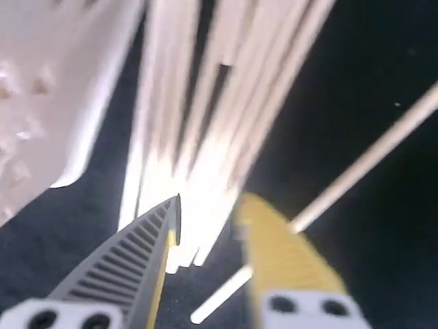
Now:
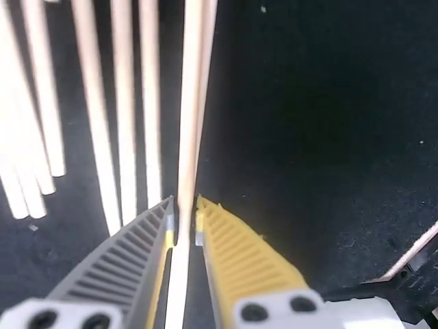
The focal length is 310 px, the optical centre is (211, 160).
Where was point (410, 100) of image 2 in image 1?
out of view
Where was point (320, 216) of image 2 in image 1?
[403, 298]
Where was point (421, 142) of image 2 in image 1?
out of view
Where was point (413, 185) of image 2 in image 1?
out of view
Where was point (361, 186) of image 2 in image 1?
out of view
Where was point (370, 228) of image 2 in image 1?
out of view
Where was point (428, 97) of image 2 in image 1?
out of view
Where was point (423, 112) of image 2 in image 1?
out of view
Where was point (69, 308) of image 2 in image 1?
on the gripper
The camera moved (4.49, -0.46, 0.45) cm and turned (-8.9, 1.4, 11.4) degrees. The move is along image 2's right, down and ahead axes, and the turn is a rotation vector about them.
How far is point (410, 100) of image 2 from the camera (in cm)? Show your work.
Same point in image 1: out of view, so can't triangulate
Estimated depth ~ 13.4 cm
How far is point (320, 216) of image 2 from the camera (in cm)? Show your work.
Same point in image 1: (403, 298)
Lens distortion: small
With the camera's turn undone = (403, 298) rotated by (8.9, -1.4, -11.4) degrees = (402, 206)
Shift in x = 402 - 320 = 82 px
Pixels from centre = 402 - 211 = 191 px
Depth = (focal length * move right - pixels from centre * move ahead) / shift = (310 * 4.49 - 191 * 0.45) / 82 = (1391.9 - 85.95) / 82 = 1305.95 / 82 = 15.9 cm
